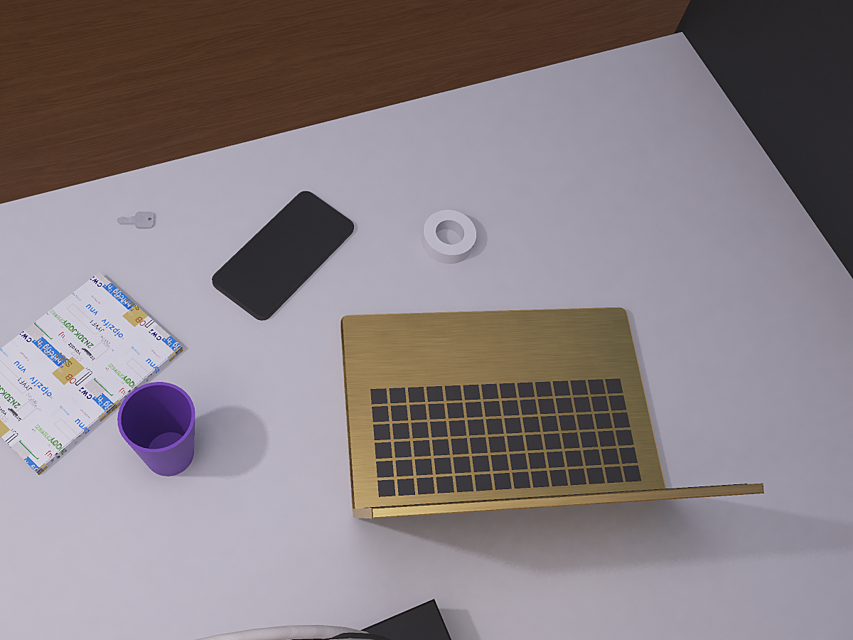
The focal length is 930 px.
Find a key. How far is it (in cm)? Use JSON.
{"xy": [139, 220], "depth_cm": 99.7}
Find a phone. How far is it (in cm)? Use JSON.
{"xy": [283, 255], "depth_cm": 99.4}
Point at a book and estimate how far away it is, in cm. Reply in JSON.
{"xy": [76, 370], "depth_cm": 90.3}
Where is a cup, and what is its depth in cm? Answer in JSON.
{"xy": [159, 427], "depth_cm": 87.9}
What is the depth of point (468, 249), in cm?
101.5
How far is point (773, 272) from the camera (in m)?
1.077
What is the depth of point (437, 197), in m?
1.065
